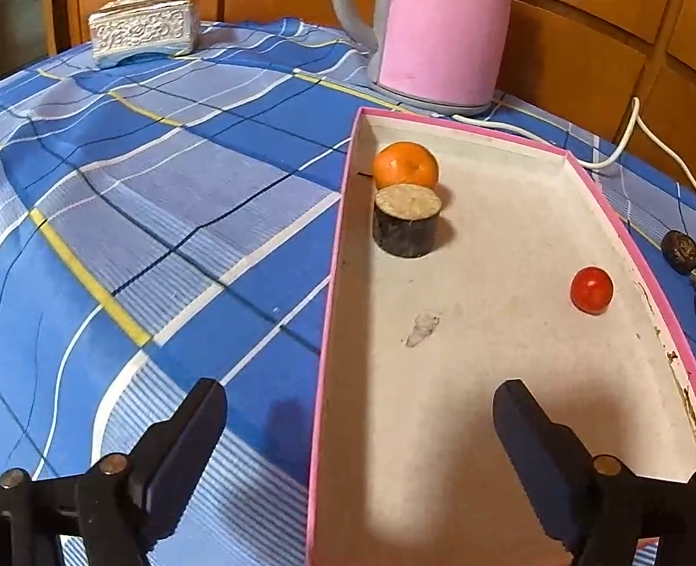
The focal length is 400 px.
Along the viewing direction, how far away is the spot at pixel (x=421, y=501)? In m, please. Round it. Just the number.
0.13
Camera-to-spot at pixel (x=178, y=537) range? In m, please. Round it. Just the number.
0.12
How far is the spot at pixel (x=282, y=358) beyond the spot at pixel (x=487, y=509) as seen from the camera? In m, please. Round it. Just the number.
0.04
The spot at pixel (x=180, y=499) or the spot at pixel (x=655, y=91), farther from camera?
spot at pixel (x=655, y=91)
